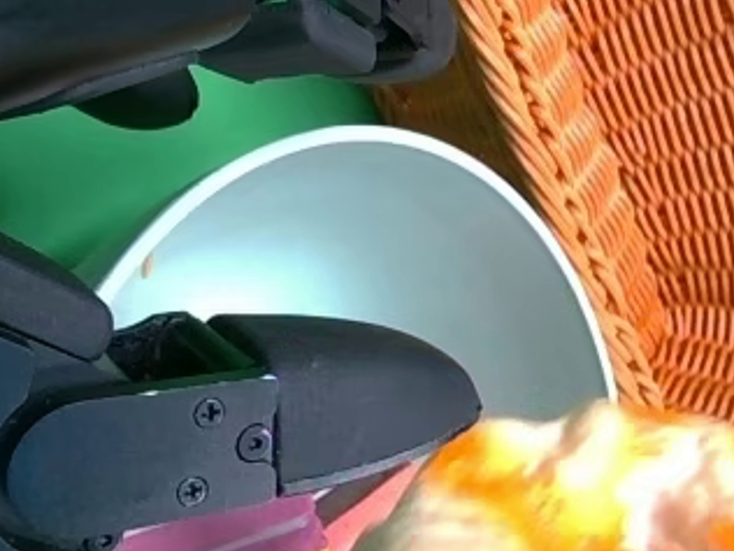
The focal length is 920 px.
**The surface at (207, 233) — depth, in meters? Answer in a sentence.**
The camera sees the surface at (207, 233) at a depth of 0.241 m.

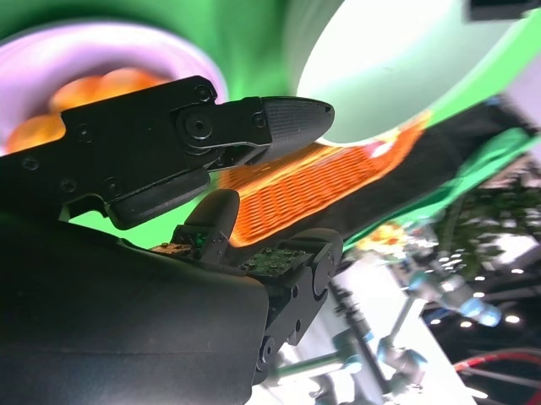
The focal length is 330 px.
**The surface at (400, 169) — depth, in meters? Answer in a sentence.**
The camera sees the surface at (400, 169) at a depth of 0.984 m.

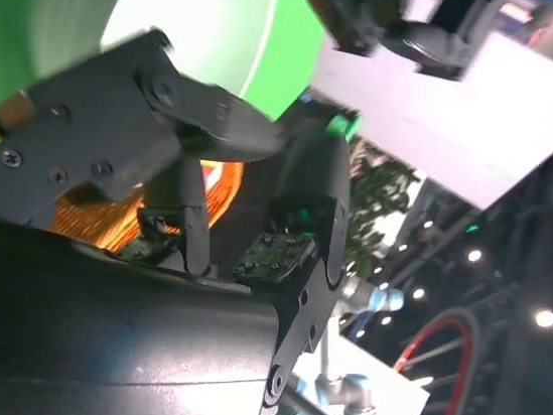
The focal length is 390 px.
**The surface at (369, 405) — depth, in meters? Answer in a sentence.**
The camera sees the surface at (369, 405) at a depth of 1.623 m.

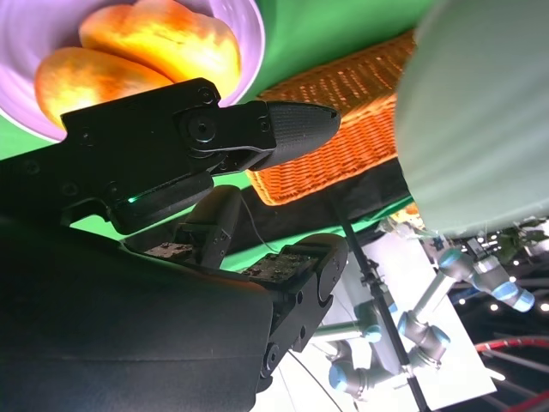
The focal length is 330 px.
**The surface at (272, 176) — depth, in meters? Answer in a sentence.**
The camera sees the surface at (272, 176) at a depth of 0.468 m.

